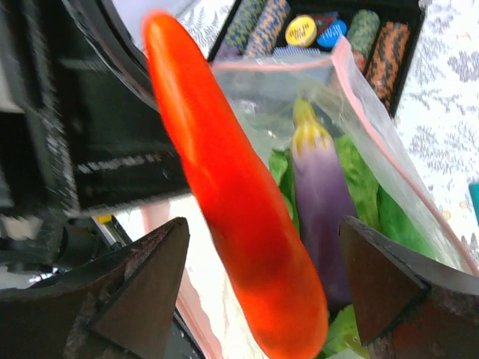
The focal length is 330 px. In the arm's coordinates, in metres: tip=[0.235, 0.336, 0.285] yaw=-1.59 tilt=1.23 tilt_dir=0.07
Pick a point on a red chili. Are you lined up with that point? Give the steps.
Red chili: pixel (276, 281)
Where the gripper would land if it went straight down: (262, 223)
Error right in the picture: about 0.009 m
Error up in the picture: about -0.027 m
Picture right, in the arm's axes = (cos(yaw), sin(yaw)) = (cos(-1.59), sin(-1.59)) = (-0.019, -1.000)
Picture up, in the arm's axes = (-sin(yaw), cos(yaw)) = (1.000, -0.019)
Move = error right * picture right + error up * picture up = 0.009 * (-0.019, -1.000) + (-0.027) * (1.000, -0.019) = (-0.027, -0.008) m
Goal = tip + move = (0.235, 0.336) + (-0.027, -0.008) = (0.208, 0.328) m
Distance to move = sqrt((-0.027)^2 + (-0.008)^2) = 0.028 m
Lined up (within 0.02 m)? 0.028 >= 0.02, so no
